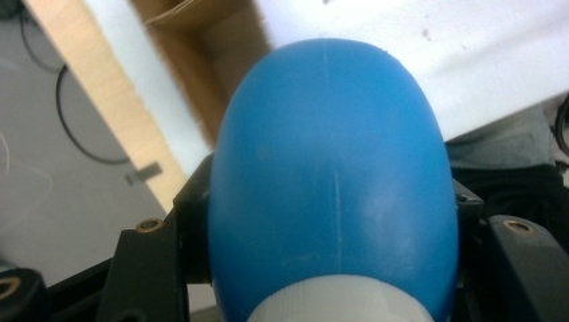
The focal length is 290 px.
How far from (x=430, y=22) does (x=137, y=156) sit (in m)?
0.492

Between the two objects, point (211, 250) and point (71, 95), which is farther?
point (71, 95)

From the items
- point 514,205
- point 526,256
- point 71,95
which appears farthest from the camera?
point 71,95

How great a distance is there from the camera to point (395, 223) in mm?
63

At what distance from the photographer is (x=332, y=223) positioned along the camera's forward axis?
0.062 metres

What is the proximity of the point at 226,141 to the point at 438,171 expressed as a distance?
5.4 cm

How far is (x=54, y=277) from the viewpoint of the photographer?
4.522ft

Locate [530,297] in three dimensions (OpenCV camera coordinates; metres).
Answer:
(0.045, 0.025, 0.053)

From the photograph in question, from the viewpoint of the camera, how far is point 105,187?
1.221m

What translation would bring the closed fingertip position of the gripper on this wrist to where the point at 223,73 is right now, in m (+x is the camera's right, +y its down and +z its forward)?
(-0.099, -0.136, 0.310)

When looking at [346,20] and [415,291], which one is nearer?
[415,291]

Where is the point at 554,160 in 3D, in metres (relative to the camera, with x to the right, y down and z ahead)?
(0.497, -0.002, 0.532)

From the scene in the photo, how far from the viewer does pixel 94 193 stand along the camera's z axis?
4.048 feet

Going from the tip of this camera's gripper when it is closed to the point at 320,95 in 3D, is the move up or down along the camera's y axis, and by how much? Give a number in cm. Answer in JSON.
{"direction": "up", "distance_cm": 2.4}

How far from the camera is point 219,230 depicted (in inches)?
2.81

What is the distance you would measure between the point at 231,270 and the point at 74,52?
20.24 inches

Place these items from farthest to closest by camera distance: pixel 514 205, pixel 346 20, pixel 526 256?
pixel 514 205 > pixel 346 20 > pixel 526 256

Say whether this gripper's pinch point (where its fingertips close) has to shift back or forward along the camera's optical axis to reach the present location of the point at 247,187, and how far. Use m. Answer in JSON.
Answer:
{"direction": "back", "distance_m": 0.045}

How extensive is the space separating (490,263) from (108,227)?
4.920ft

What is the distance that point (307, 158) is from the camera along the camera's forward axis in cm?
6.7

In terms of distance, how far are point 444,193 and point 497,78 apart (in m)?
0.456

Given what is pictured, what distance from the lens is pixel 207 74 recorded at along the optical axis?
0.373 metres

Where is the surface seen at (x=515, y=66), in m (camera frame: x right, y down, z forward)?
(0.329, -0.135, 0.412)

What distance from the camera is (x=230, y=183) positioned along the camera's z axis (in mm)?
72

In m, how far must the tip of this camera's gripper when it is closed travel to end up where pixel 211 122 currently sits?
0.226

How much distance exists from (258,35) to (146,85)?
0.185 metres

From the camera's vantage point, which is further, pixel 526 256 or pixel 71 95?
pixel 71 95
